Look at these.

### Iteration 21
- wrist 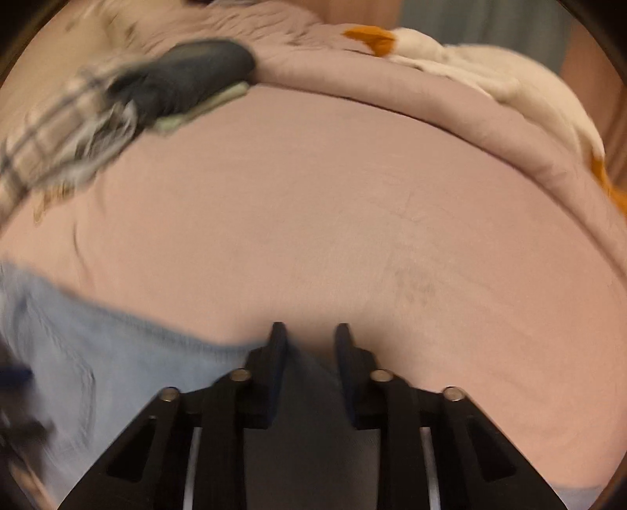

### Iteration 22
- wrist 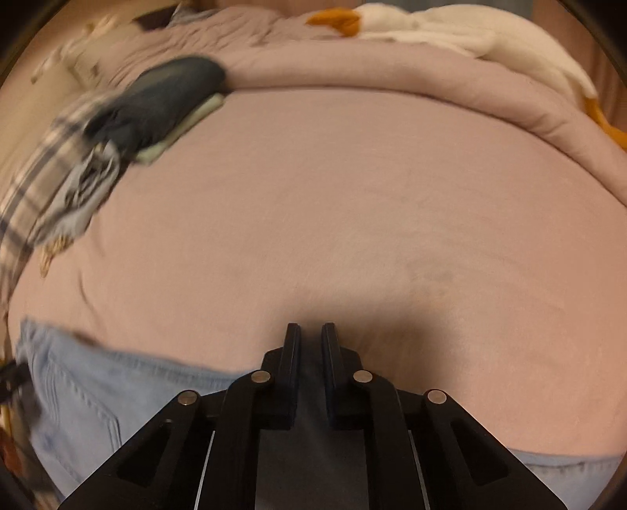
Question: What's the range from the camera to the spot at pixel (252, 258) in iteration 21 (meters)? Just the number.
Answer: 0.151


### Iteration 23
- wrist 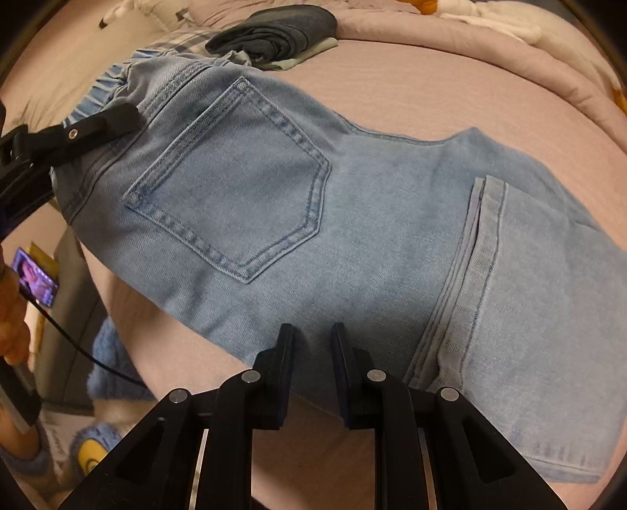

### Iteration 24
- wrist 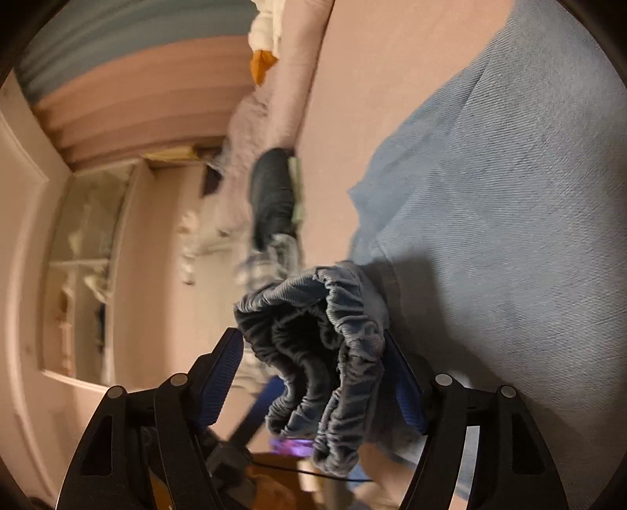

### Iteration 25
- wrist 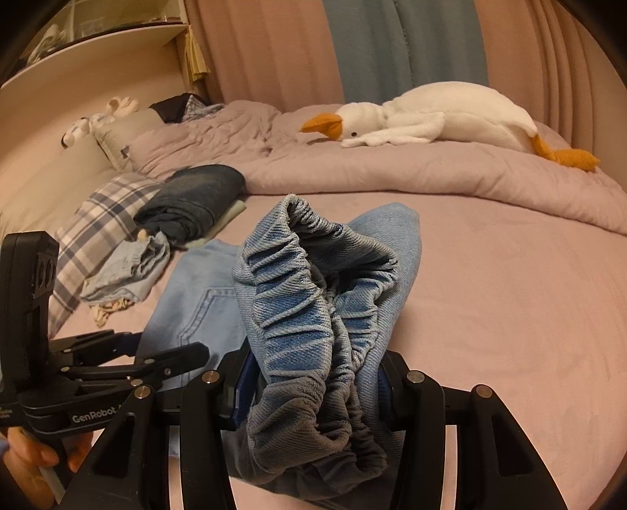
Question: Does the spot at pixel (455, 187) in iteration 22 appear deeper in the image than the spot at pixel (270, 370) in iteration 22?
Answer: Yes.

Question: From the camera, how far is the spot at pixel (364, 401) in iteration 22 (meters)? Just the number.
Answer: 0.070

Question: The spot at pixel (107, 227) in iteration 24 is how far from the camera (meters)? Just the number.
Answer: 1.077

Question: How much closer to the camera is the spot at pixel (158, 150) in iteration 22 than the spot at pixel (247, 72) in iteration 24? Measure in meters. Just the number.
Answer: 0.673

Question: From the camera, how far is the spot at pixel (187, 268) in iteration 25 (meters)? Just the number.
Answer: 0.218

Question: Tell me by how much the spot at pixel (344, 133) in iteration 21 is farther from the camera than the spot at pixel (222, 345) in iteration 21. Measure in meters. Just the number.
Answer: 0.129

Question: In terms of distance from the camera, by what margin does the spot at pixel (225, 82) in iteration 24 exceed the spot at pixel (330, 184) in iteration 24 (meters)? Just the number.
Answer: 0.678

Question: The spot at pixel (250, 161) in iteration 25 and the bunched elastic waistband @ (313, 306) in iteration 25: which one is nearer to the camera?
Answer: bunched elastic waistband @ (313, 306) in iteration 25

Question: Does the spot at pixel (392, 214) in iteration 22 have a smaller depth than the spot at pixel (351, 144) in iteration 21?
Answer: Yes.

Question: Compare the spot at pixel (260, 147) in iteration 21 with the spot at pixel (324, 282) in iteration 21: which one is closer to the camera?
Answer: spot at pixel (324, 282) in iteration 21

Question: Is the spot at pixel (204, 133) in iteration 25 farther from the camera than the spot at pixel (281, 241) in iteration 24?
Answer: Yes.

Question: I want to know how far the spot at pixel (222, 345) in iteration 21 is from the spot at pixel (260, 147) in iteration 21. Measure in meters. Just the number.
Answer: 0.200

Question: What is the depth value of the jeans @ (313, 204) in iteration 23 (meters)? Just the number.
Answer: 0.142

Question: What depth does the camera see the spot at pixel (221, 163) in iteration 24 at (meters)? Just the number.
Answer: 1.237

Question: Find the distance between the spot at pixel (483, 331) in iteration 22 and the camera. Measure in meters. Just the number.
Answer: 0.105

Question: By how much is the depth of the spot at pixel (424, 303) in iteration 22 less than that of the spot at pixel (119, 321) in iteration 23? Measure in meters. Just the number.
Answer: 0.047

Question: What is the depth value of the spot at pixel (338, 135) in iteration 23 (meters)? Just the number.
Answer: 0.160

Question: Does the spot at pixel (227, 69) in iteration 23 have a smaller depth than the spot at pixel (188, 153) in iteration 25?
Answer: Yes.

